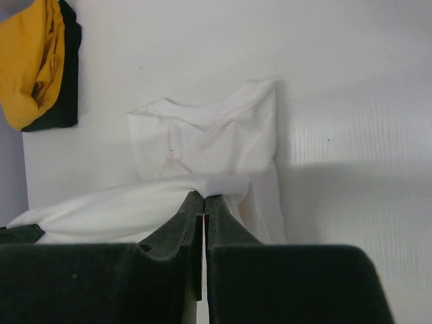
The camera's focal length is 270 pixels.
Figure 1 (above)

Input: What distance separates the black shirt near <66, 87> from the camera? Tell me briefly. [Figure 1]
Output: Estimated at 46.2 cm.
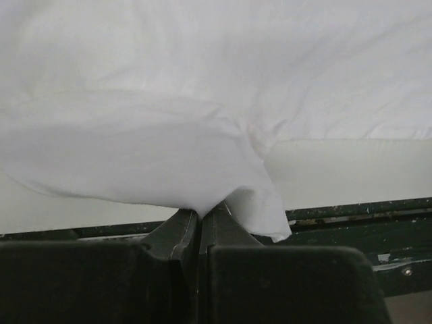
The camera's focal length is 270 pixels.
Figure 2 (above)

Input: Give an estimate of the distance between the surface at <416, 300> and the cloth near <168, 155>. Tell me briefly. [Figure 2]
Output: I get 39.0 cm.
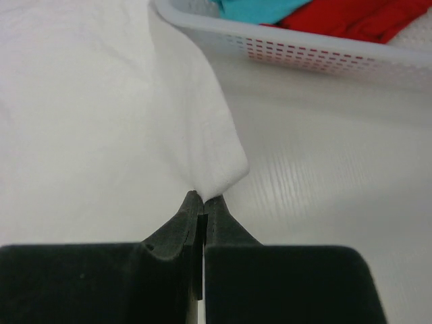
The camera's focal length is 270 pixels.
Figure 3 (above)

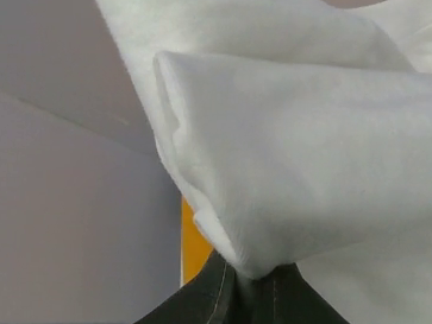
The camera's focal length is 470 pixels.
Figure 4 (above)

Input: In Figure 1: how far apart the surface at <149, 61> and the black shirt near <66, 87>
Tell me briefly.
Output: 19.1 cm or so.
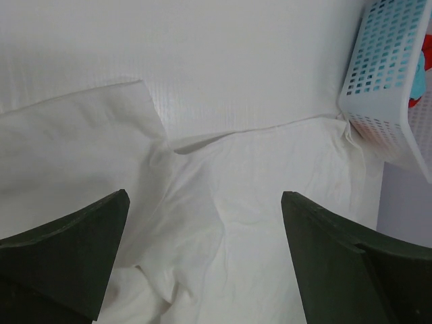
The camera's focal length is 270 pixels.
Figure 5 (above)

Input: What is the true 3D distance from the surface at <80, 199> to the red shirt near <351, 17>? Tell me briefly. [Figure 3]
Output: About 38.4 cm.
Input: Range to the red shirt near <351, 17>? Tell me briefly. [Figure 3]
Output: It's about 29.5 cm away.
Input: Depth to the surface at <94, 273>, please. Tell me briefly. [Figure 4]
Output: It's roughly 48.3 cm from the lens.
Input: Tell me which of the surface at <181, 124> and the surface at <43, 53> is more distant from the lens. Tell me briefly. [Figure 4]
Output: That's the surface at <43, 53>.
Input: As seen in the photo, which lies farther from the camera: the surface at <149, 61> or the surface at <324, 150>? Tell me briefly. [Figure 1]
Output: Probably the surface at <149, 61>.
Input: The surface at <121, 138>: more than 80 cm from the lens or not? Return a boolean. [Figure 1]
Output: False
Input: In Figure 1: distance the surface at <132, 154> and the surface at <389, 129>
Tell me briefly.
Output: It comes to 32.9 cm.
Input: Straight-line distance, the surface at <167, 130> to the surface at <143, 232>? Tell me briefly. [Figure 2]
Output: About 9.8 cm apart.
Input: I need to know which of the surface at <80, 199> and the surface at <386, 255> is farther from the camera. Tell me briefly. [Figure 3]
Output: the surface at <80, 199>
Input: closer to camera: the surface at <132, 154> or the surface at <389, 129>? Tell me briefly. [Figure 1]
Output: Pretty sure it's the surface at <389, 129>.
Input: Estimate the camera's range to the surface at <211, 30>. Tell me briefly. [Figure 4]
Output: Maybe 12.3 cm.
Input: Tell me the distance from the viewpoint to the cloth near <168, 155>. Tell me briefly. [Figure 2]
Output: I'd say 19.6 cm.
